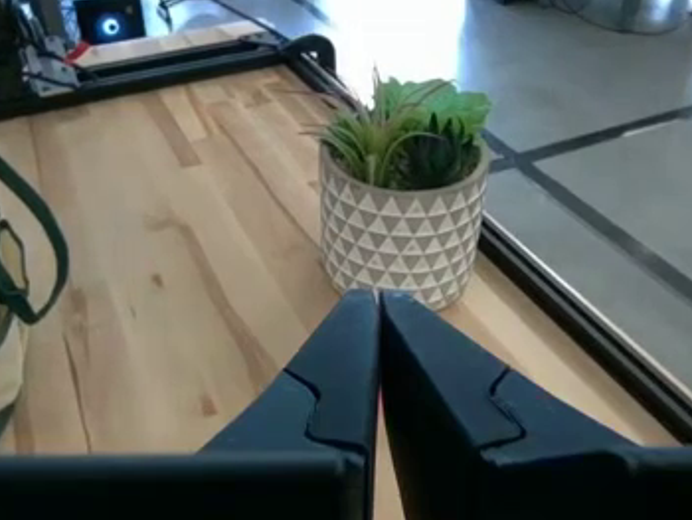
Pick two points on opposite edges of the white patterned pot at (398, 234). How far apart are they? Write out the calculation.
Actual span ≈ 12.0 cm
Opposite edges: (322, 226), (478, 228)
Span in pixels = sqrt((478 - 322)^2 + (228 - 226)^2) = 156 px
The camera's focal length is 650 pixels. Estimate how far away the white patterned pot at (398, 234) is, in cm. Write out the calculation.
Distance from the camera = focal length * actual span / span in pixels = 650 * 12.0 / 156 = 50.0 cm
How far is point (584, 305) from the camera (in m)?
0.514
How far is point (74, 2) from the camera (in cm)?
219.0
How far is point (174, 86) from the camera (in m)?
0.857
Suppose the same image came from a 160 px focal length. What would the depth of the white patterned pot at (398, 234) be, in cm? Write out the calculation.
Distance from the camera = focal length * actual span / span in pixels = 160 * 12.0 / 156 = 12.3 cm
